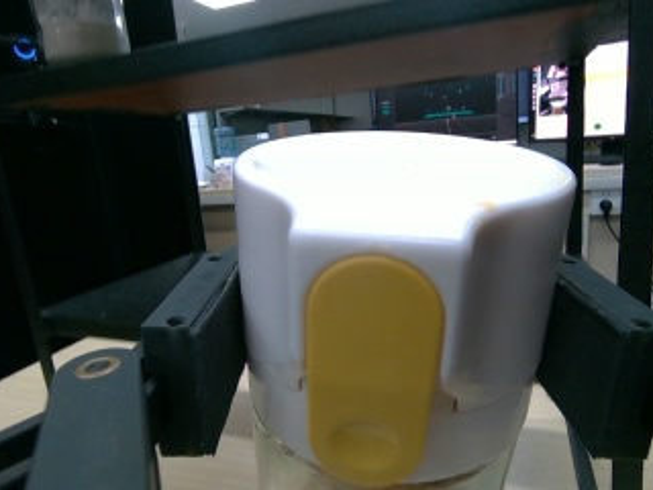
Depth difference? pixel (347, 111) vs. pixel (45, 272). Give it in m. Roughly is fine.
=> 4.8 meters
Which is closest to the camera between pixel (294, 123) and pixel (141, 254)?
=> Pixel (141, 254)
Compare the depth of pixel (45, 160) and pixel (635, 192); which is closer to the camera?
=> Pixel (635, 192)
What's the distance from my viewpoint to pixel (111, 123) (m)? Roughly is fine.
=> 1.4 meters
